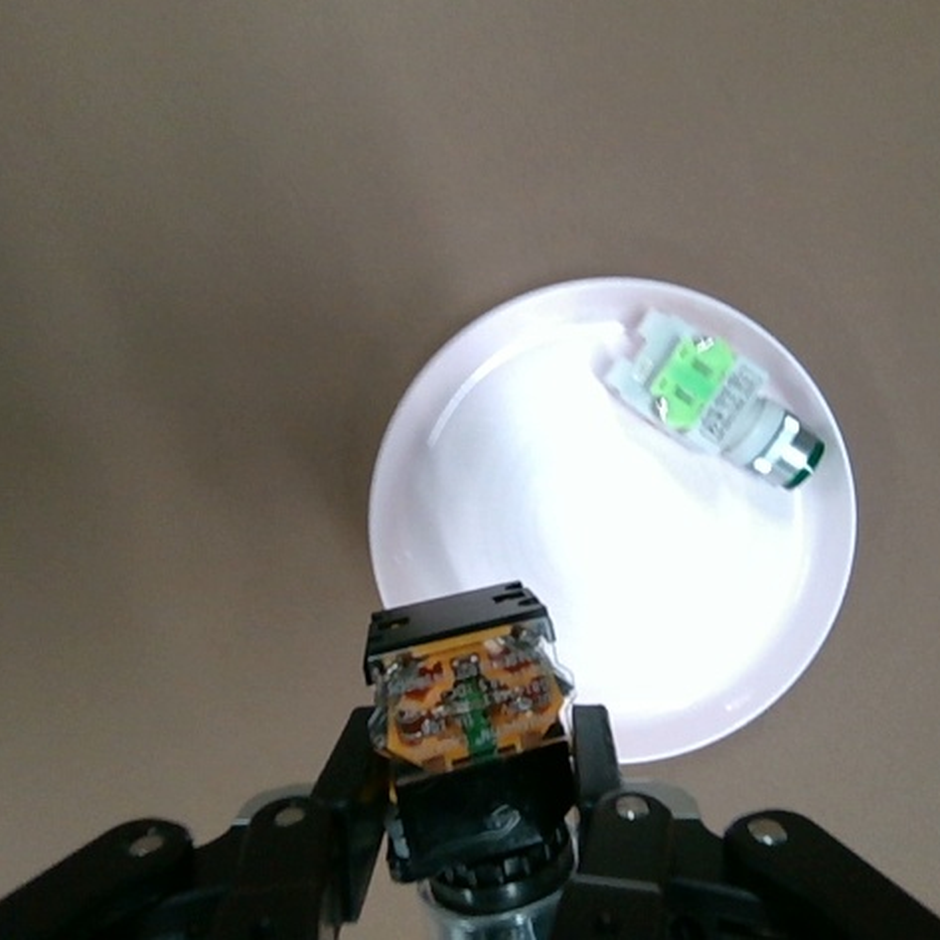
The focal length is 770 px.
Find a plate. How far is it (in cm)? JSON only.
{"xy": [690, 581], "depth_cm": 29.7}
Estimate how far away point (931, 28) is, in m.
0.297
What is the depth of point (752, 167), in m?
0.298
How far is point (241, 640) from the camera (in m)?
0.301
